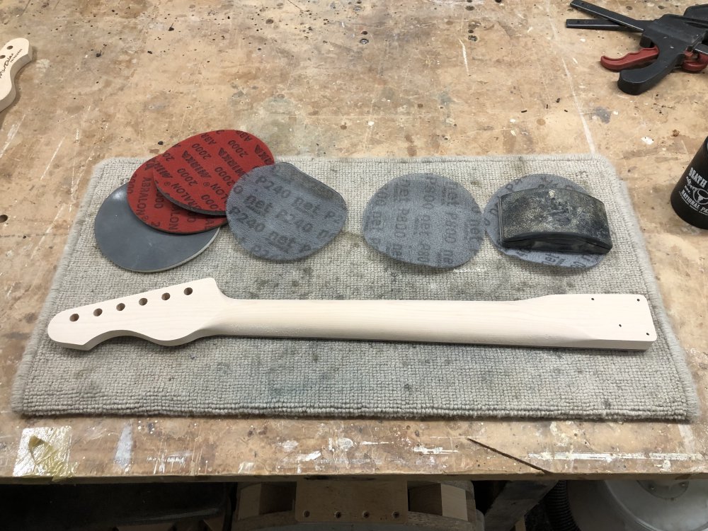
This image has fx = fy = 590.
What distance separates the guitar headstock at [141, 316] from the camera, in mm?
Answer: Looks like 654 millimeters.
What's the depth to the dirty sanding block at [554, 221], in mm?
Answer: Estimated at 690 millimeters.
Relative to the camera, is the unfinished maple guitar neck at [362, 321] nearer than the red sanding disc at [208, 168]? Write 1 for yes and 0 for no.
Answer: 1
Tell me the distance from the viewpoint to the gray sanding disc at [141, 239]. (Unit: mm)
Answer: 731 millimeters, roughly.
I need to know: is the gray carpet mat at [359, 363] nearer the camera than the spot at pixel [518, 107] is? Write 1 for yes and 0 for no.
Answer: 1
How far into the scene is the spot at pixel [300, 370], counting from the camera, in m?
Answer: Estimated at 0.644 meters.
